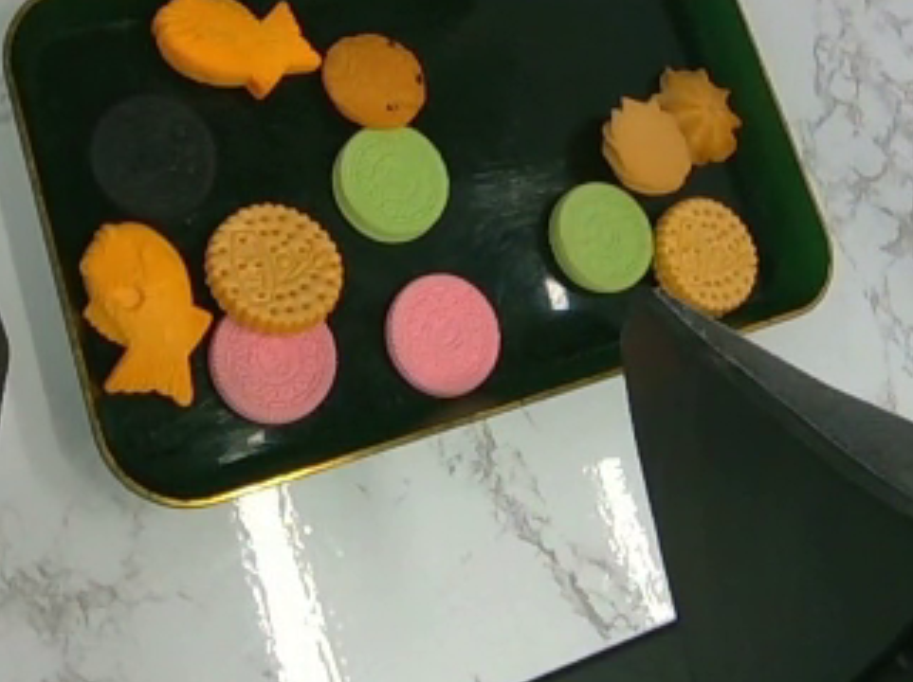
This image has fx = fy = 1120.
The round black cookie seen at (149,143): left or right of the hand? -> Left
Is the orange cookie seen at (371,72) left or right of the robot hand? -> Right
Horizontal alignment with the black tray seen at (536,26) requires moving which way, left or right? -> Right
